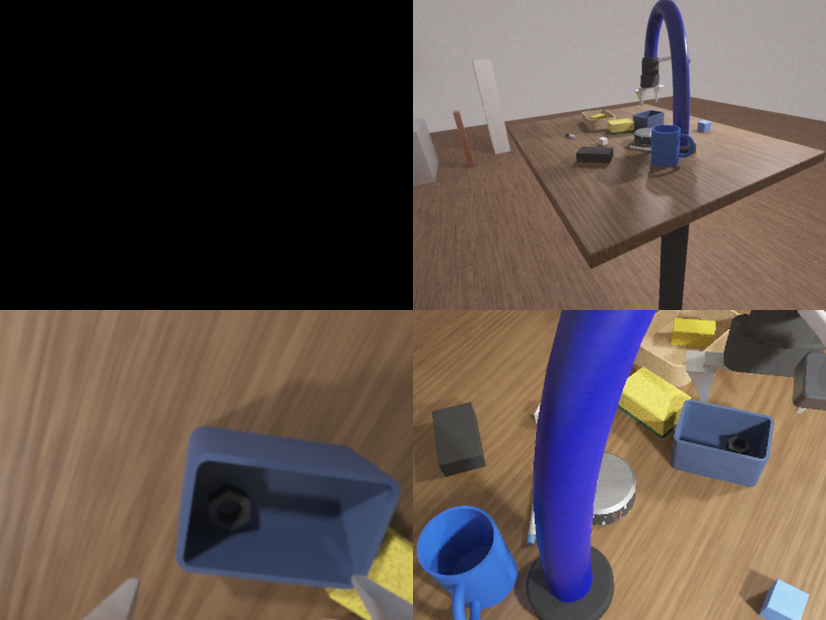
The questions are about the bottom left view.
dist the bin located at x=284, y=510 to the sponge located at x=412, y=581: 9.0 cm
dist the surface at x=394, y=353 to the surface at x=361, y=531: 10.6 cm
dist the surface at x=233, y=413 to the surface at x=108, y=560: 13.8 cm
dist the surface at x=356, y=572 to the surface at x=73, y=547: 18.8 cm
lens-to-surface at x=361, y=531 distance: 20.8 cm
